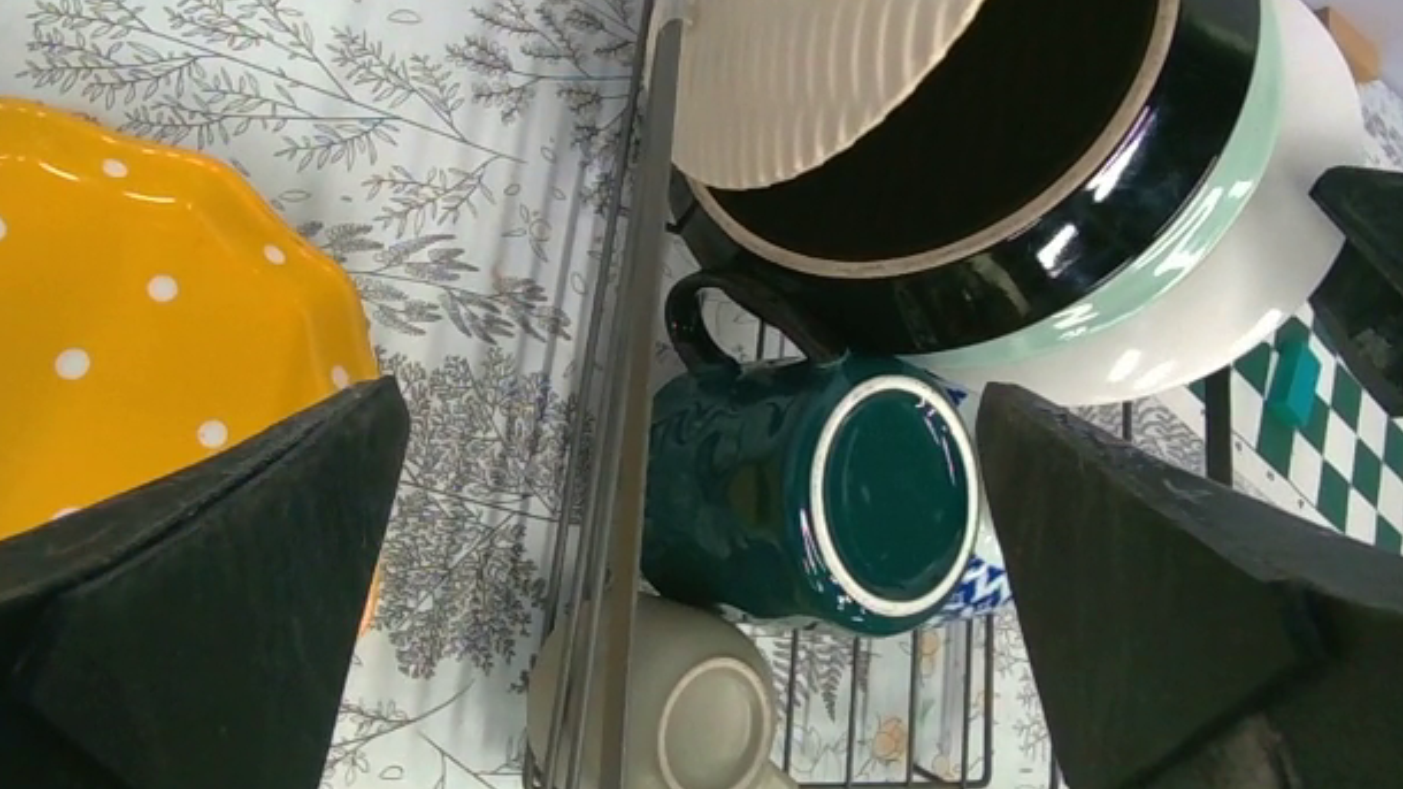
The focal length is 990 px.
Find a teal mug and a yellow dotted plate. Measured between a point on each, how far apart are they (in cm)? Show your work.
Teal mug: at (810, 465), depth ~ 27.0 cm
Yellow dotted plate: at (31, 309), depth ~ 26.4 cm
Gap across the image ~ 21.5 cm
Depth gap = 27.0 - 26.4 = 0.6 cm
Distance = sqrt(gap across the image**2 + depth gap**2) = sqrt(21.5**2 + 0.6**2) = 21.5 cm
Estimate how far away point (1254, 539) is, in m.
0.085
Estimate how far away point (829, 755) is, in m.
0.391
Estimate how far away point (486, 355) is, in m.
0.342
